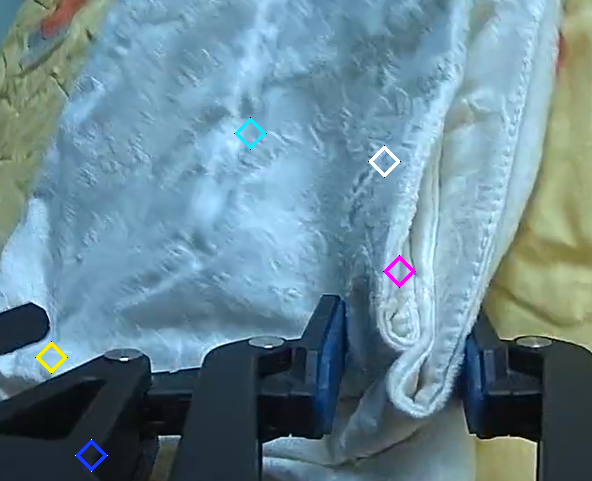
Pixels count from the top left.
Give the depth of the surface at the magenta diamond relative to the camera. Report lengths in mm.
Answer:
135 mm
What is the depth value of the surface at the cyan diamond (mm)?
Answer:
228 mm
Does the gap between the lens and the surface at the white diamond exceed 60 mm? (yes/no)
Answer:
yes
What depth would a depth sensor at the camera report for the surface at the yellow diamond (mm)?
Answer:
257 mm
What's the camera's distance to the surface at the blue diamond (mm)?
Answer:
68 mm
